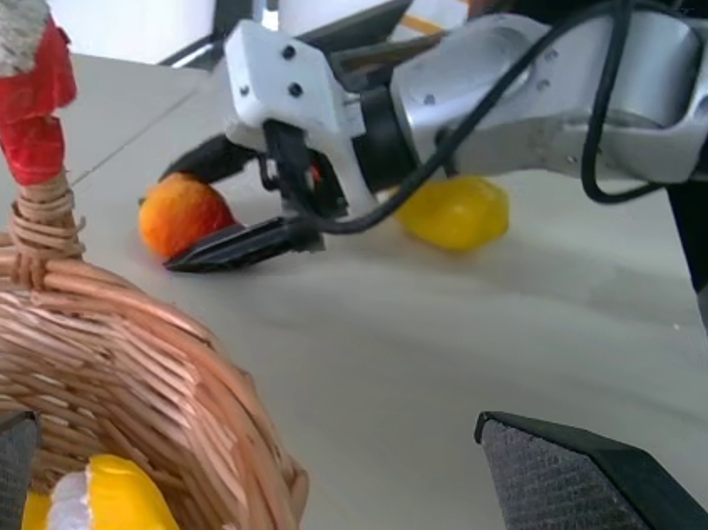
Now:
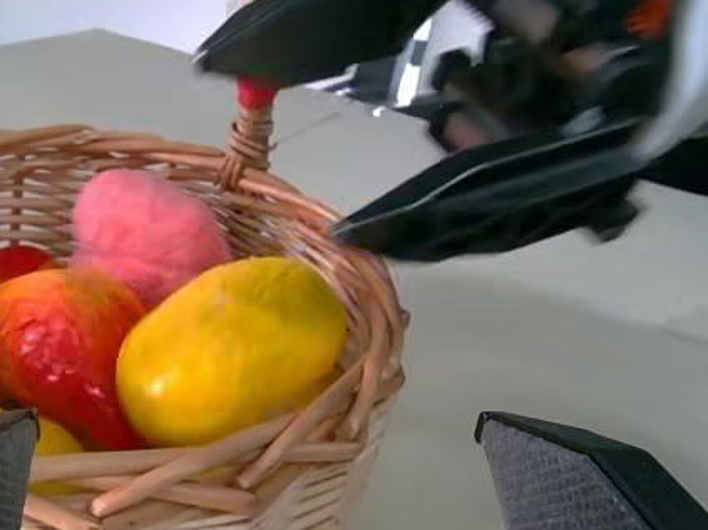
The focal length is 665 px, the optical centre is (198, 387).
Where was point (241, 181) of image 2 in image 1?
[47, 277]
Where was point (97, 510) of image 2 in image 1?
out of view
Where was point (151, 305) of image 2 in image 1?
out of view
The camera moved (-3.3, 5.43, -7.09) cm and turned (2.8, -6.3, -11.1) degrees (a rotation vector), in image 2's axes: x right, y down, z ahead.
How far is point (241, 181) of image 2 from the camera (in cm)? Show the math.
In image 1: (47, 277)
Lens distortion: small
Corrected for the turn = (47, 277) rotated by (-2.8, 6.3, 11.1) degrees = (143, 292)
Disparity in y = 292 - 181 = 111 px
Pixels from centre = 292 - 387 = -95 px
Depth = (focal length × move down - pixels from centre × move ahead) / disparity = (665 × 5.43 - (-95) × (-7.09)) / 111 = (3610.95 - 673.55) / 111 = 2937.4 / 111 = 26.5 cm
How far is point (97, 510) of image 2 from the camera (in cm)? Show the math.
In image 1: out of view, so can't triangulate
Estimated depth ≈ 13.0 cm
